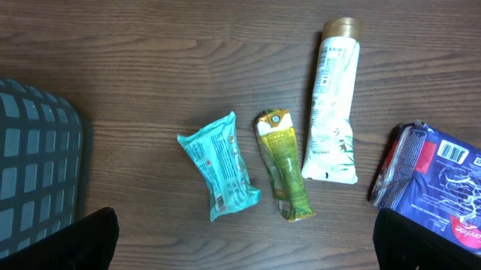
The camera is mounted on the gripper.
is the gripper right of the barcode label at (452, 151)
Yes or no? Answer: no
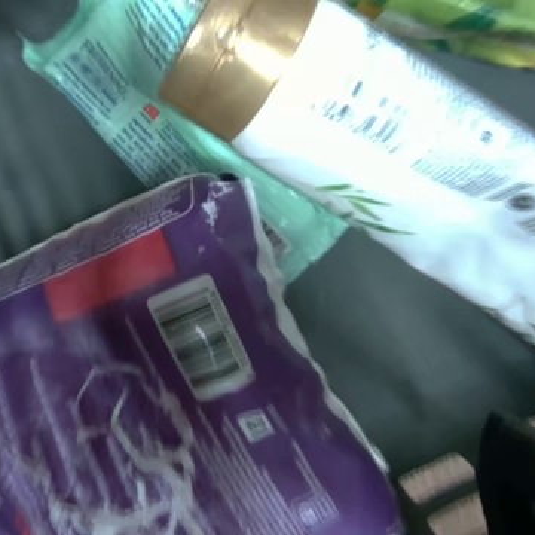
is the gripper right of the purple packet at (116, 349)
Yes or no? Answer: yes
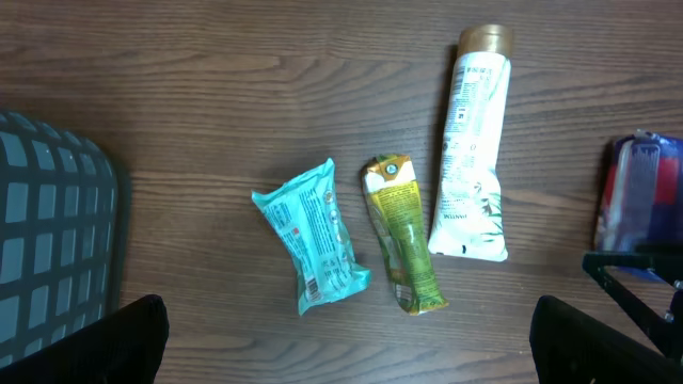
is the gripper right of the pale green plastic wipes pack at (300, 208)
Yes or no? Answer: yes
